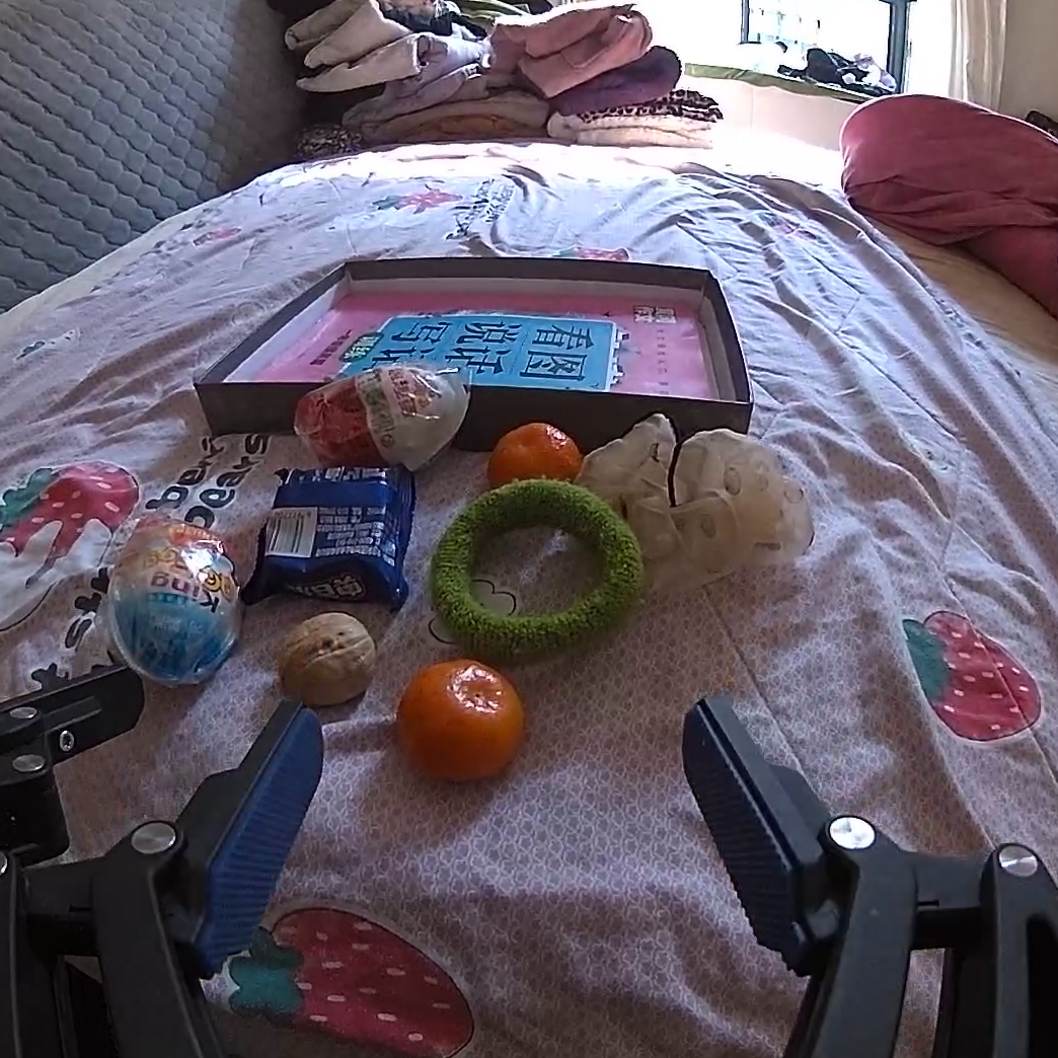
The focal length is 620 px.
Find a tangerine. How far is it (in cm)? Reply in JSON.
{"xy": [459, 723], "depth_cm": 17.7}
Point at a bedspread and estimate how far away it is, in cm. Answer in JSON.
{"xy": [532, 956], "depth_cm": 14.5}
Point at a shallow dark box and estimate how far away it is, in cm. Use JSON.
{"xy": [234, 406], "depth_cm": 32.5}
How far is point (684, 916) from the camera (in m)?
0.147
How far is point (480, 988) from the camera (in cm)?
14.1
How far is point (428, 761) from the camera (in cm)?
17.9
